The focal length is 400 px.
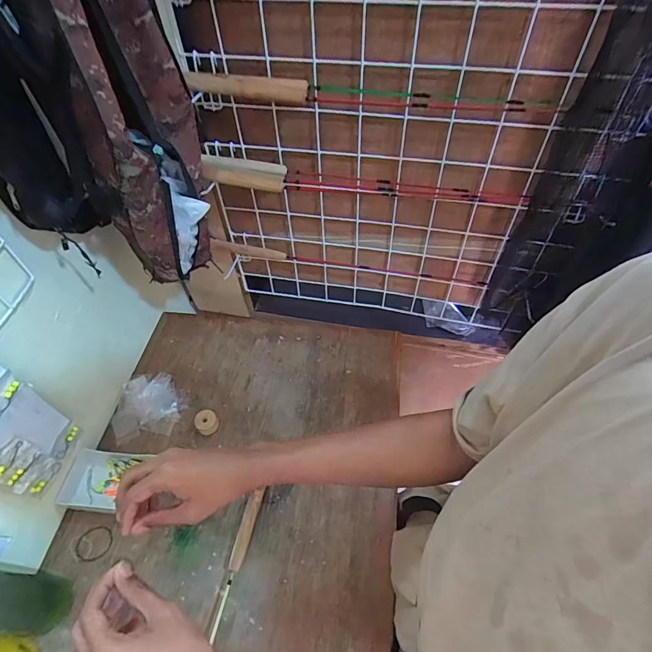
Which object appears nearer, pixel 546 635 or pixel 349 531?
pixel 546 635

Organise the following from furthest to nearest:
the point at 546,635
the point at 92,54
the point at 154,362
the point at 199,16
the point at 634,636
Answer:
the point at 154,362 → the point at 199,16 → the point at 92,54 → the point at 546,635 → the point at 634,636

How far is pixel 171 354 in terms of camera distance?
77.3 cm

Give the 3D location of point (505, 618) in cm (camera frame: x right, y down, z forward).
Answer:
(11.9, 19.3, 26.6)

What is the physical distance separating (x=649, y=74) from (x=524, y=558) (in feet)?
1.609

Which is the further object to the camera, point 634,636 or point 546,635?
point 546,635

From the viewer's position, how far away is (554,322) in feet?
0.964

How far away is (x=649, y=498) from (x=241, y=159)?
0.593 meters

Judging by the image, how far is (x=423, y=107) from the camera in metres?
0.491

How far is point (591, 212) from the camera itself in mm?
552

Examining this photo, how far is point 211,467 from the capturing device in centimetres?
39.6

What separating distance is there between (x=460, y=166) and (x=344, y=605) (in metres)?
0.611

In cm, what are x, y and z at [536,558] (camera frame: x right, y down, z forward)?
(13.0, 14.3, 24.9)

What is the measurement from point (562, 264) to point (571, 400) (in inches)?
17.42

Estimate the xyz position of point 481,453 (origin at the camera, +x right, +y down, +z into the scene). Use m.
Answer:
(0.144, 0.118, 0.374)

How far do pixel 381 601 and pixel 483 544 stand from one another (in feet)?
0.991

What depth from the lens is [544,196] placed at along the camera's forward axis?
1.848 feet

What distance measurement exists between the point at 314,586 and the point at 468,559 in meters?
0.309

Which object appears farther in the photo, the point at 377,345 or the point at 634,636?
the point at 377,345

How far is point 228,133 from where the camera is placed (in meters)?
0.582

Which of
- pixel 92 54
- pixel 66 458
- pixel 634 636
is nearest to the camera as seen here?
pixel 634 636

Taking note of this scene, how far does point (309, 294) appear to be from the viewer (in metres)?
0.839

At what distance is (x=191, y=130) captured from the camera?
0.484 m
